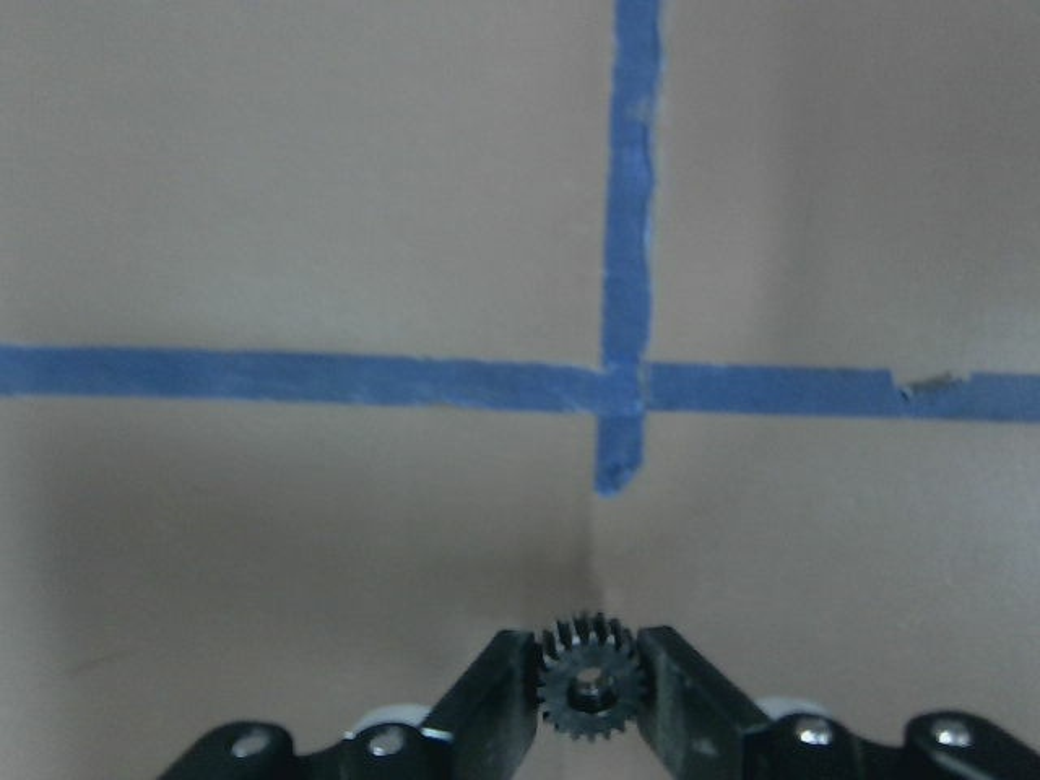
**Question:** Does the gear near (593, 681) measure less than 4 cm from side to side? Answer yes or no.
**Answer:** Yes

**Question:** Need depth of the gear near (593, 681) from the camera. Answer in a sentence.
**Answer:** I'd estimate 14.4 cm.

